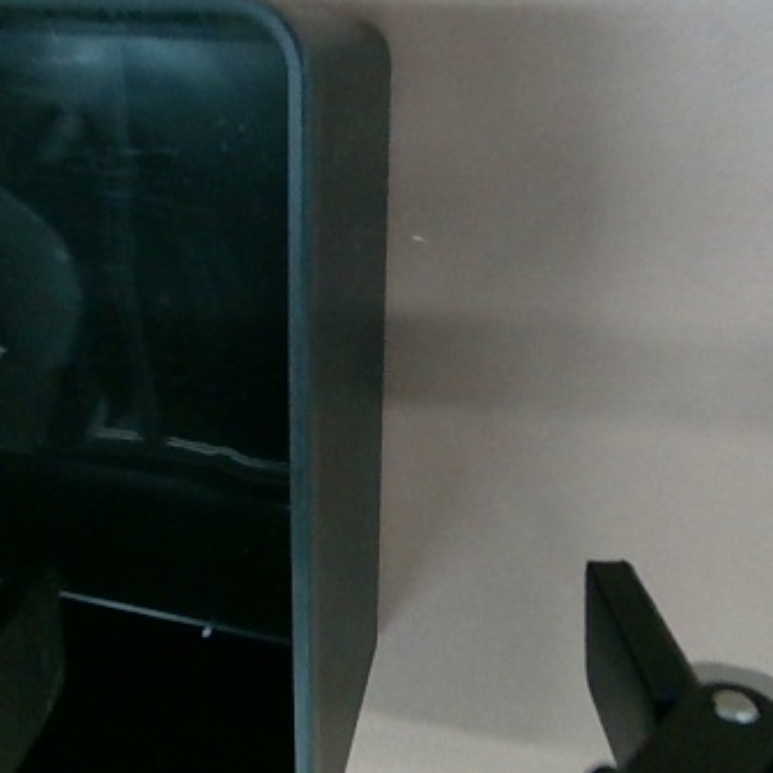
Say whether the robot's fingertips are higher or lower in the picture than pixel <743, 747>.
higher

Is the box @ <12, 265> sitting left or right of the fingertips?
left

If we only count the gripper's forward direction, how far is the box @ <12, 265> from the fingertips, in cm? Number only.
14

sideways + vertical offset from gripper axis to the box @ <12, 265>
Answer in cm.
left by 11 / up by 4

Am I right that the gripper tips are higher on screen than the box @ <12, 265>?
no

